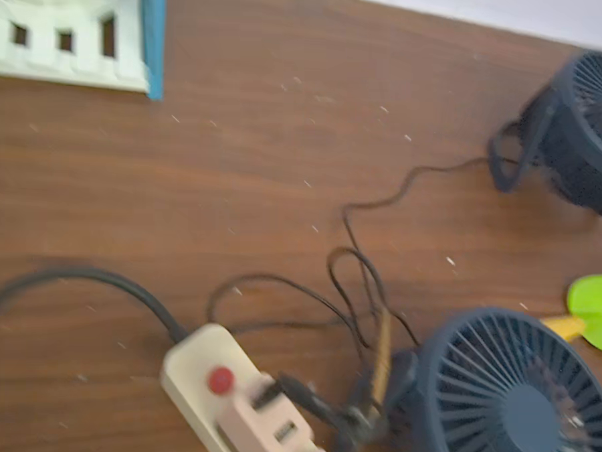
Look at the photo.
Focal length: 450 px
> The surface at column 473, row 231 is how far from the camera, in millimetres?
I'd estimate 430mm.
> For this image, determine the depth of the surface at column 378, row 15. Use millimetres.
About 563mm.
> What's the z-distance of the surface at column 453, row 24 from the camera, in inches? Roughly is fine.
Maybe 24in.
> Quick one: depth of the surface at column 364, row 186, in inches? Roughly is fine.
About 16in from the camera.
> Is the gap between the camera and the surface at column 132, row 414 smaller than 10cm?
No
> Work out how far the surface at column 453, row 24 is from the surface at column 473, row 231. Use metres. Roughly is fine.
Just about 0.31m.
